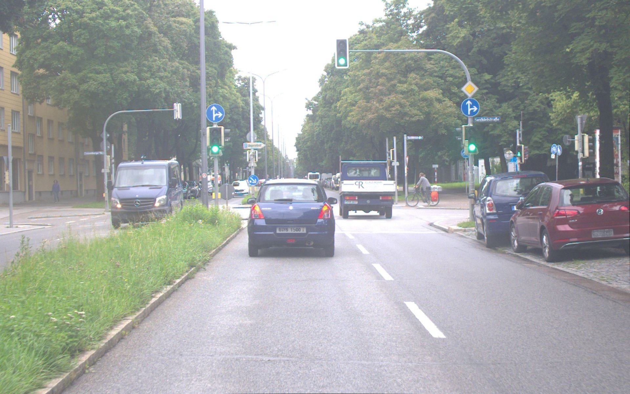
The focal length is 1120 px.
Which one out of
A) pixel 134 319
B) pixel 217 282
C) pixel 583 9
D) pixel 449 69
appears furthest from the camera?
pixel 449 69

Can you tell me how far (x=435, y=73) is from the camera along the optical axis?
7370 cm

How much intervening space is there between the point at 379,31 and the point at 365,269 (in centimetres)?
6062

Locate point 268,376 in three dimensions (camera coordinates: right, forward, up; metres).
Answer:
(-0.34, 8.70, -1.41)

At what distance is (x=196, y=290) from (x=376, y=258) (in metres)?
6.51

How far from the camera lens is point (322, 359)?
9393mm

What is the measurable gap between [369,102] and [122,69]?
15.4 m

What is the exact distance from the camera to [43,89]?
68777 mm

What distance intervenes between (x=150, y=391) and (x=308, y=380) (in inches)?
49.3

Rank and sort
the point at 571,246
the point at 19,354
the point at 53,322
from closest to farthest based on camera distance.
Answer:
the point at 19,354 → the point at 53,322 → the point at 571,246

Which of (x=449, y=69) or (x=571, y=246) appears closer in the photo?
(x=571, y=246)

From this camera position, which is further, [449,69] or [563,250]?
[449,69]

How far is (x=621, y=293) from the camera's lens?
15.1 metres

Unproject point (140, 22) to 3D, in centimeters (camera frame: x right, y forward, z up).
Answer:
(-1056, 6910, 1038)

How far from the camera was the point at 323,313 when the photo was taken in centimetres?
1270

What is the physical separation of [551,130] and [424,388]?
65.8m

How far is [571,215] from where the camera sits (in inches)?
784

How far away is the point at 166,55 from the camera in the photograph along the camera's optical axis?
6990 cm

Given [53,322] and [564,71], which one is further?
[564,71]

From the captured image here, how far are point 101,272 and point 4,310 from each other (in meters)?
3.50

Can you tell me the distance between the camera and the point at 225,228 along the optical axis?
25.3 metres

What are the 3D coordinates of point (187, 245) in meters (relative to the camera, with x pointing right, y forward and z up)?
(-2.04, 18.31, -0.85)

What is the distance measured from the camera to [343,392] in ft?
26.5
